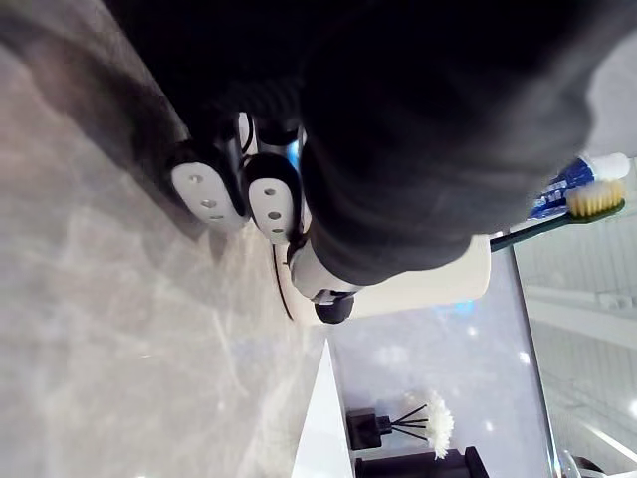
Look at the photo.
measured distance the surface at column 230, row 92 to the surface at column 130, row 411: 7.4 cm
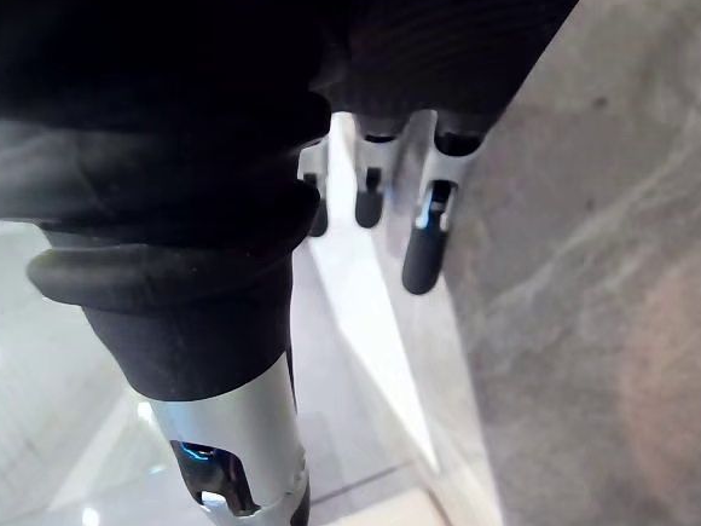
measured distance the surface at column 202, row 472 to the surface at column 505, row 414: 10.7 cm
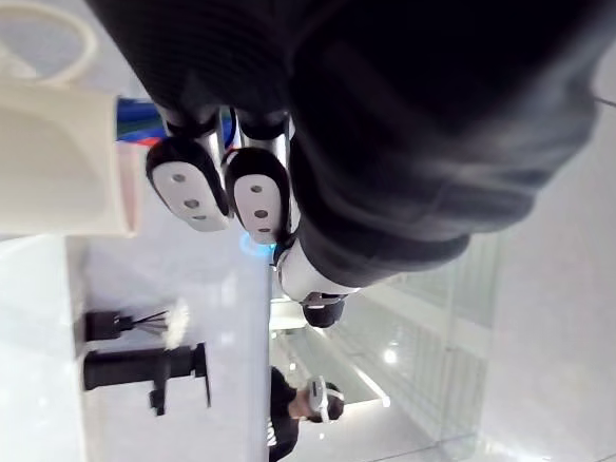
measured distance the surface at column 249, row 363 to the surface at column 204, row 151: 59.8 cm
